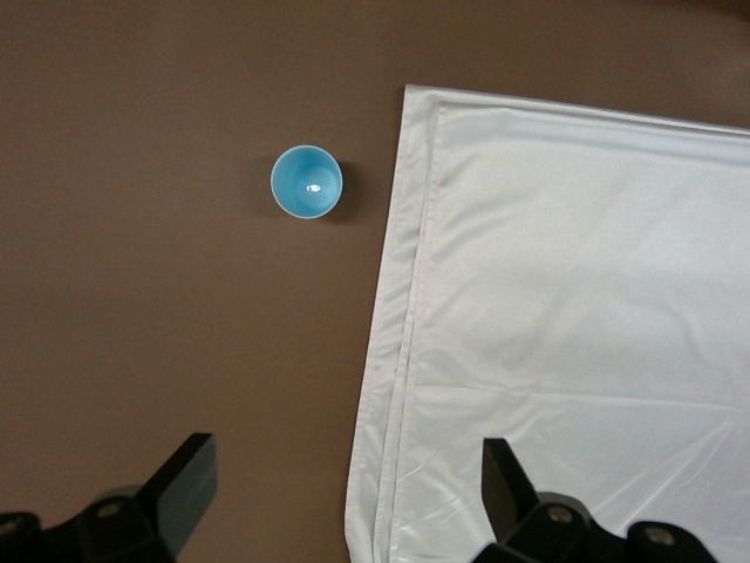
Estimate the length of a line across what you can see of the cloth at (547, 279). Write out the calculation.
Physical size ≈ 50.4 cm
Edge pixels: (547, 102), (547, 489)
Size in pixels = 489 − 102 = 387 px
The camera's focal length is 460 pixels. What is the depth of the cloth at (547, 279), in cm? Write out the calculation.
Distance from the camera = focal length × physical size ÷ size in pixels = 460 × 50.4 ÷ 387 = 59.9 cm
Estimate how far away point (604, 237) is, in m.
0.57
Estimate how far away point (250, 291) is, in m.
0.58
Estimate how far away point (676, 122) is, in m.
0.55
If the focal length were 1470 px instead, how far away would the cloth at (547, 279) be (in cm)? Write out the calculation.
Distance from the camera = focal length × physical size ÷ size in pixels = 1470 × 50.4 ÷ 387 = 191.4 cm
